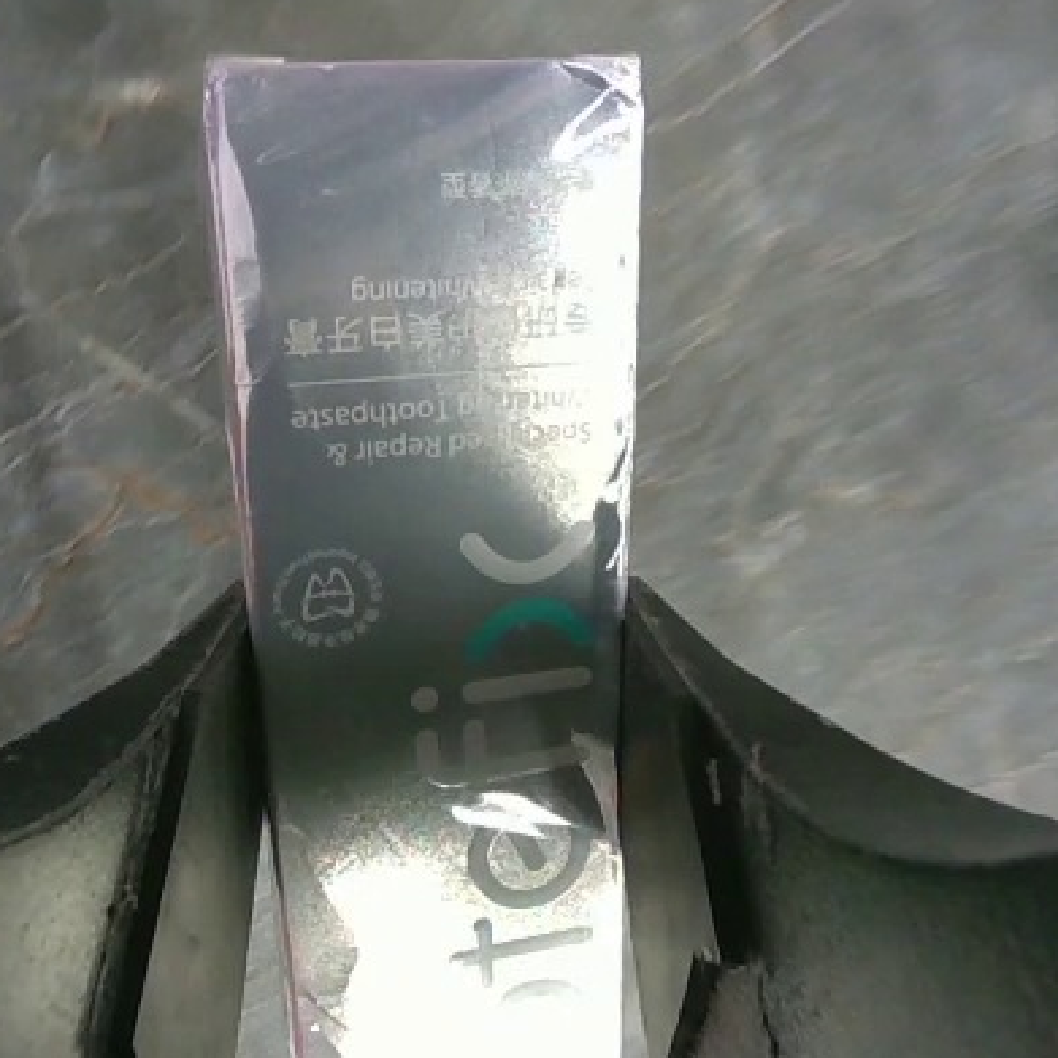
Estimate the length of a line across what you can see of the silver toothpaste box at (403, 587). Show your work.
True span ≈ 4.3 cm
Edge pixels: (250, 587), (623, 587)
Span in the image = 623 − 250 = 373 px
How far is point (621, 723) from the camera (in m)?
0.126
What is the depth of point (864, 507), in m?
0.300
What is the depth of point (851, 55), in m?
0.279
